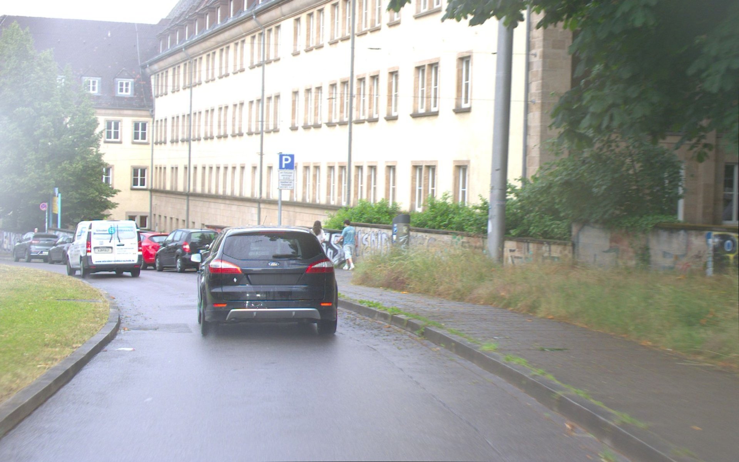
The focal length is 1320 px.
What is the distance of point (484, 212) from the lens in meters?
42.1

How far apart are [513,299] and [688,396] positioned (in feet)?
36.1

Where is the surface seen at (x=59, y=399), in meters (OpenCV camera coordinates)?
(-2.59, 1.45, 11.10)

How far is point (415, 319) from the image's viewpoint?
1846 centimetres

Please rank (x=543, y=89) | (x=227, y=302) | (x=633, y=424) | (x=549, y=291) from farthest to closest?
(x=543, y=89), (x=549, y=291), (x=227, y=302), (x=633, y=424)

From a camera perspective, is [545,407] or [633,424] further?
[545,407]

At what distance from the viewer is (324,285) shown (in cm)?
1650

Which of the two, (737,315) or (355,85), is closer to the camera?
(737,315)

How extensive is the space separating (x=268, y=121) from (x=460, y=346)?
6258 centimetres

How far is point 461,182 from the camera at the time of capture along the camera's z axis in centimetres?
4807

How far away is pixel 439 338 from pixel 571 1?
7.38 metres

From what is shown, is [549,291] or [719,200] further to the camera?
[719,200]

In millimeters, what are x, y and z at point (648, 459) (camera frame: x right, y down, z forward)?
(1711, 1405, 8019)

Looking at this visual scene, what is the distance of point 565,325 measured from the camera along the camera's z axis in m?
17.5

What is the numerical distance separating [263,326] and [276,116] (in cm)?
5804

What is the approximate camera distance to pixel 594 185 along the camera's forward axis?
33616mm

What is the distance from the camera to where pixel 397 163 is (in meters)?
54.8

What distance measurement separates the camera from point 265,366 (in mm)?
13867

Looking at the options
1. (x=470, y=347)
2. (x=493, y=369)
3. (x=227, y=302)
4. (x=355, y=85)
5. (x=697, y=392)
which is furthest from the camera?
(x=355, y=85)

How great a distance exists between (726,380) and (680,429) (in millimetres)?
2882

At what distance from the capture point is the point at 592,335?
630 inches

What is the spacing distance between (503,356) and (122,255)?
98.1ft

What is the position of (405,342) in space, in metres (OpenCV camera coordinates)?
(0.48, 1.47, 16.77)
